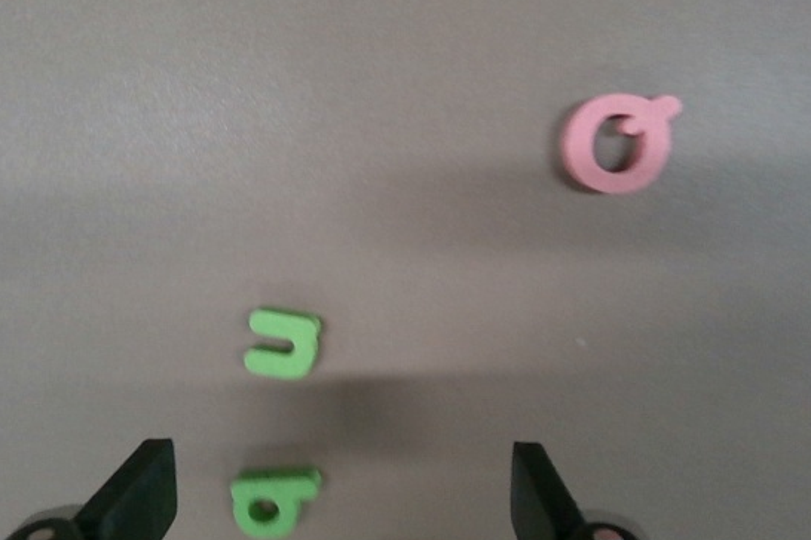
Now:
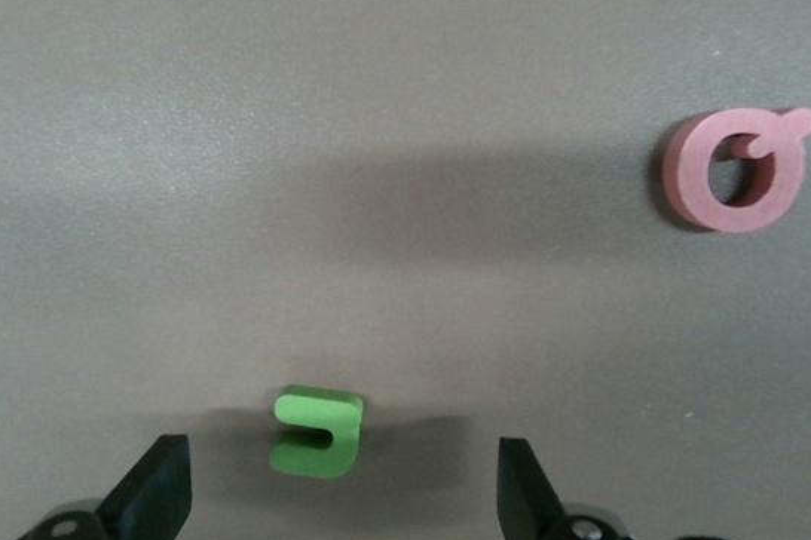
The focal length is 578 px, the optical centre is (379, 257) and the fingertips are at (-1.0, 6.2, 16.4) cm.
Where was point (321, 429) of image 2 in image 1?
[285, 339]
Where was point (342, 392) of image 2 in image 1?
[303, 311]
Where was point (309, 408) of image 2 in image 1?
[276, 322]
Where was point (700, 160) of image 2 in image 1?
[587, 137]
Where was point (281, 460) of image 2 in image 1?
[252, 362]
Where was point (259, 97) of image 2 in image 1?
[244, 77]
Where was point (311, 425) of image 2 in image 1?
[277, 335]
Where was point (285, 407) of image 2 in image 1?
[257, 320]
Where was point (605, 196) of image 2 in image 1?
[515, 164]
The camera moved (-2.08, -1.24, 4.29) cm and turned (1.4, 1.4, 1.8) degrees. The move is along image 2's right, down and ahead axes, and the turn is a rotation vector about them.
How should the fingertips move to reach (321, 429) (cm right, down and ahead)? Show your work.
Same point in image 1: (285, 339)
Lens distortion: small
Corrected for the turn = (285, 339) rotated by (-1.4, -1.4, -1.8) degrees = (273, 357)
Shift in y = 357 − 429 = -72 px
Pixels from centre = 357 − 257 = 100 px
Depth = (focal length × move down − pixels from centre × move ahead) / shift = (578 × (-1.24) − 100 × 4.29) / (-72) = (-716.72 − 429) / (-72) = -1145.72 / (-72) = 15.9 cm
Right of the camera = (x − centre x) × depth / focal length = (321 − 379) × 15.9 / 578 = -1.6 cm
Down from the camera = (y − centre y) × depth / focal length = (429 − 257) × 15.9 / 578 = 4.7 cm
Offset = (right, down, depth) − fingertips = (-1.6, 4.7, 15.9) − (-1.0, 6.2, 16.4) = (-0.6, -1.5, -0.5) cm
Between the fingers? maybe
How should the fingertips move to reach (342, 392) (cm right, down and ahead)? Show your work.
Same point in image 1: (303, 311)
Lens distortion: small
Corrected for the turn = (303, 311) rotated by (-1.4, -1.4, -1.8) degrees = (290, 328)
Shift in y = 328 − 392 = -64 px
Pixels from centre = 328 − 257 = 71 px
Depth = (focal length × move down − pixels from centre × move ahead) / shift = (578 × (-1.24) − 71 × 4.29) / (-64) = (-716.72 − 304.59) / (-64) = -1021.31 / (-64) = 16.0 cm
Right of the camera = (x − centre x) × depth / focal length = (342 − 379) × 16.0 / 578 = -1.0 cm
Down from the camera = (y − centre y) × depth / focal length = (392 − 257) × 16.0 / 578 = 3.7 cm
Offset = (right, down, depth) − fingertips = (-1.0, 3.7, 16.0) − (-1.0, 6.2, 16.4) = (0.0, -2.5, -0.4) cm
Between the fingers? no
